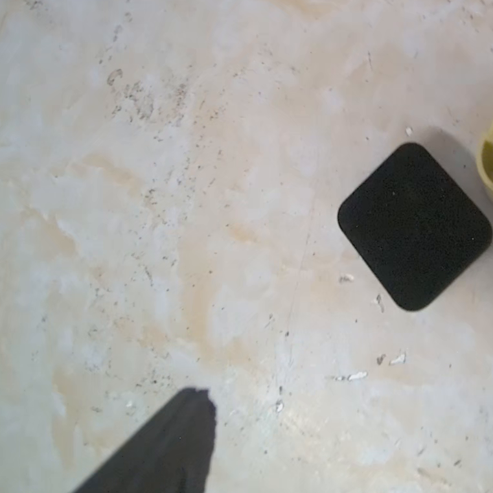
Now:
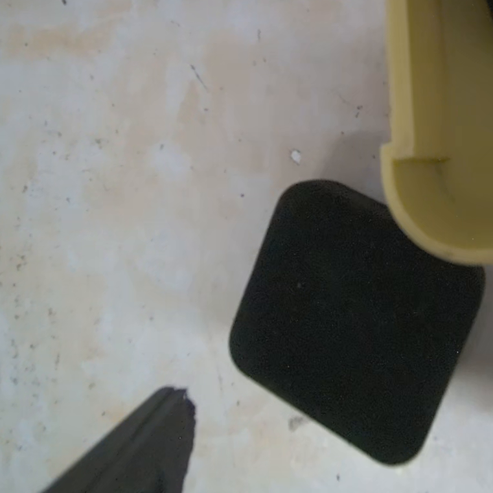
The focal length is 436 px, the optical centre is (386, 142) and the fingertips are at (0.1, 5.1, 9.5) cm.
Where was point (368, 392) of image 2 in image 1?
[406, 264]
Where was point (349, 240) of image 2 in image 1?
[429, 183]
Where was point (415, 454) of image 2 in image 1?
[419, 310]
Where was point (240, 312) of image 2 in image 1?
[351, 194]
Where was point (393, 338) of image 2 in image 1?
[431, 243]
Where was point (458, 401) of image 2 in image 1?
[446, 307]
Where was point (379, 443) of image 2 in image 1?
[403, 295]
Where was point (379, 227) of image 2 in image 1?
[449, 183]
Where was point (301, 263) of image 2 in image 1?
[397, 184]
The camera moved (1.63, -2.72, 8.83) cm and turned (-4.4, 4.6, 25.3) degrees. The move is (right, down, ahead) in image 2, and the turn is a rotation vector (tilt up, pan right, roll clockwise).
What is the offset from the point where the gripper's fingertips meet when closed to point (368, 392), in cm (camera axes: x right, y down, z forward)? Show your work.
Same point in image 1: (406, 264)
Lens distortion: small
Corrected for the turn = (406, 264) rotated by (4.4, -4.6, -25.3) degrees = (414, 217)
Disparity in y = 217 - 392 = -175 px
Pixels from centre = 217 - 142 = 75 px
Depth = (focal length · move down - pixels from centre · move ahead) / disparity = (436 · (-2.72) - 75 · 8.83) / (-175) = (-1185.92 - 662.25) / (-175) = -1848.17 / (-175) = 10.6 cm
Right of the camera ≈ -0.4 cm
Down from the camera ≈ 5.7 cm
Offset = (right, down, depth) - fingertips = (-0.4, 5.7, 10.6) - (0.1, 5.1, 9.5) = (-0.5, 0.6, 1.1) cm
Between the fingers? maybe
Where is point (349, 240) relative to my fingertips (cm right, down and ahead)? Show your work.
Same point in image 1: (429, 183)
Lens distortion: small
Corrected for the turn = (429, 183) rotated by (4.4, -4.6, -25.3) degrees = (401, 136)
Disparity in y = 136 - 240 = -104 px
Pixels from centre = 136 - 142 = -6 px
Depth = (focal length · move down - pixels from centre · move ahead) / disparity = (436 · (-2.72) - (-6) · 8.83) / (-104) = (-1185.92 - (-52.98)) / (-104) = -1132.94 / (-104) = 10.9 cm
Right of the camera ≈ -0.9 cm
Down from the camera ≈ 2.3 cm
Offset = (right, down, depth) - fingertips = (-0.9, 2.3, 10.9) - (0.1, 5.1, 9.5) = (-1.0, -2.8, 1.4) cm
Between the fingers? no
